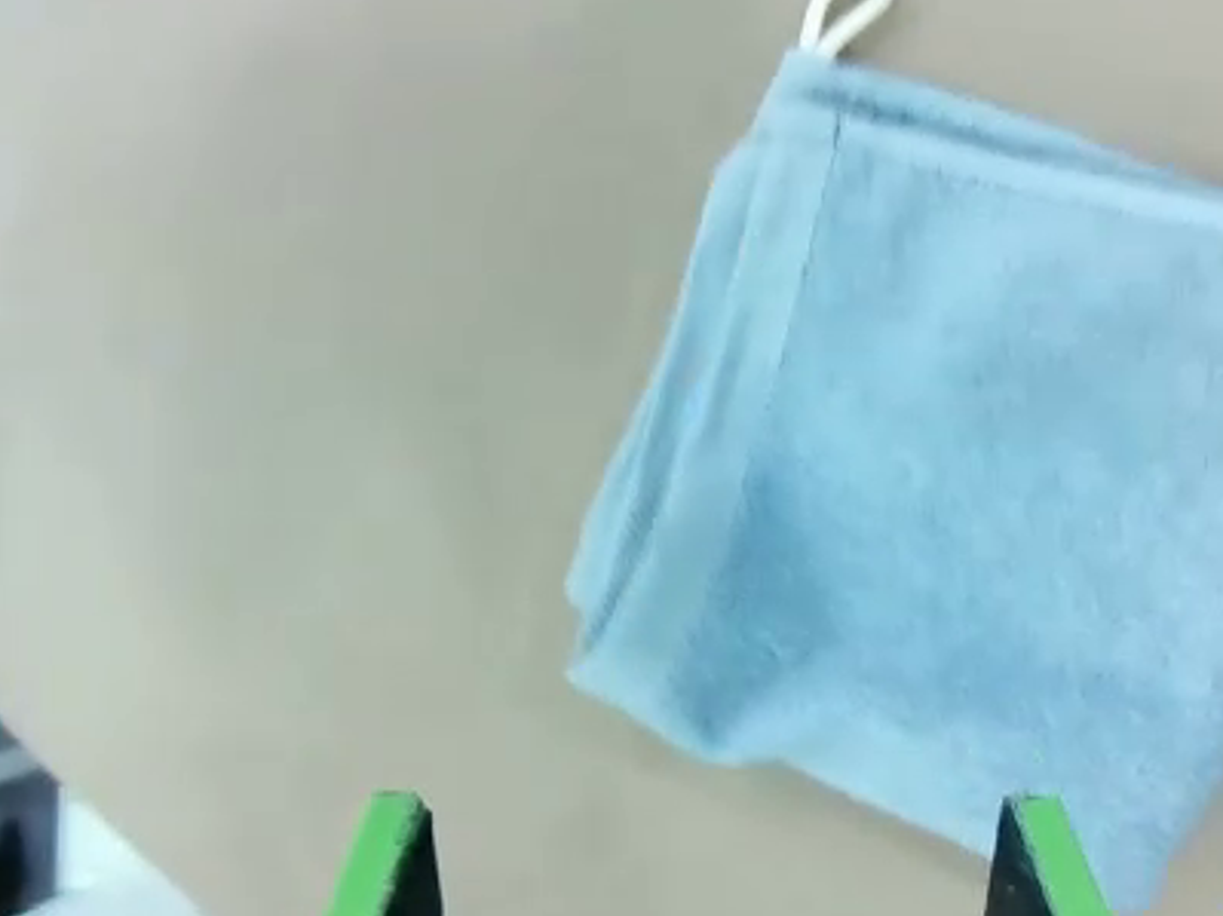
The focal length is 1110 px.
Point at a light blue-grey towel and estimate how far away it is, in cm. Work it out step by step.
Location: (960, 522)
Edges: (860, 796), (1096, 146)
Apparent span = sqrt((1096 - 860)**2 + (796 - 146)**2) = 692 px
Actual span ~ 17.7 cm
Distance from the camera = focal length * actual span / apparent span = 1110 * 17.7 / 692 = 28.4 cm
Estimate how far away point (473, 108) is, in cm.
33.6
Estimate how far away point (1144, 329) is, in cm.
25.5
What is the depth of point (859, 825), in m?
0.308
